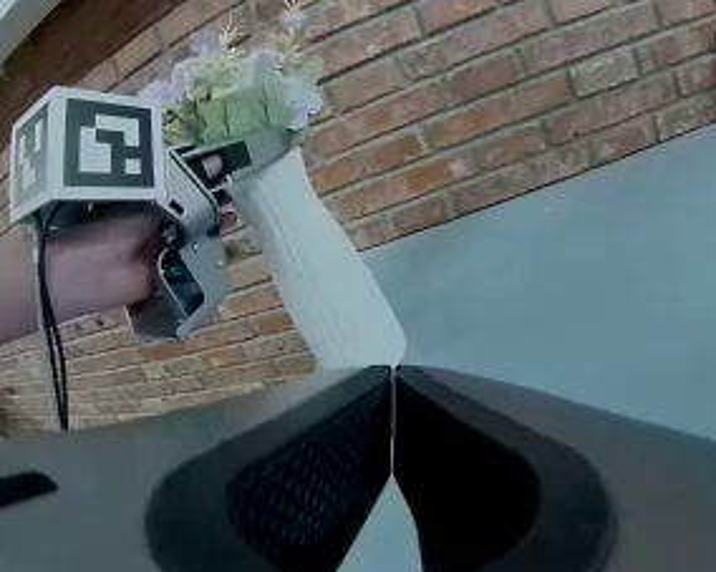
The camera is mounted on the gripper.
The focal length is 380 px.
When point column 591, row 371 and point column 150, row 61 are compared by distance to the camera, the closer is point column 591, row 371.
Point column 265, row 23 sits 49.7 cm from the camera.
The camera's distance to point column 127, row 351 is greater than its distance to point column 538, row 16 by 54.3 cm.
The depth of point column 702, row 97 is 42.8 cm.
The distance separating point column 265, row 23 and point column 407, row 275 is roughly 44.9 cm.
